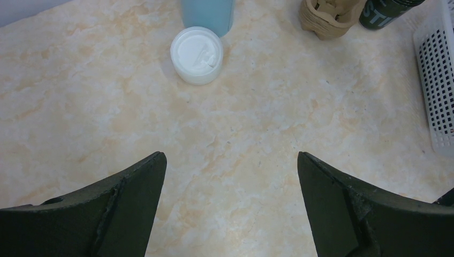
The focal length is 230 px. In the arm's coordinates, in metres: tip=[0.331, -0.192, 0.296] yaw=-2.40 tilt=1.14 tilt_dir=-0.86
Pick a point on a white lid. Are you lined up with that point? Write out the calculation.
White lid: at (196, 48)
Where the gripper would land if lowered vertically: (220, 180)
Gap right in the image ≈ -0.048 m
Gap up in the image ≈ 0.229 m
Image right, in the arm's axes = (cos(yaw), sin(yaw)) = (cos(-2.40), sin(-2.40)) = (-0.737, -0.675)
Image up, in the arm's axes = (-sin(yaw), cos(yaw)) = (0.675, -0.737)
Move = gap right × image right + gap up × image up = -0.048 × (-0.737, -0.675) + 0.229 × (0.675, -0.737) = (0.190, -0.136) m
New position = tip + move = (0.331, -0.192) + (0.190, -0.136) = (0.521, -0.328) m
Length of the move = √(0.190² + (-0.136)²) = 0.234 m
Lined up (within 0.02 m)? 0.234 ≥ 0.02, so no
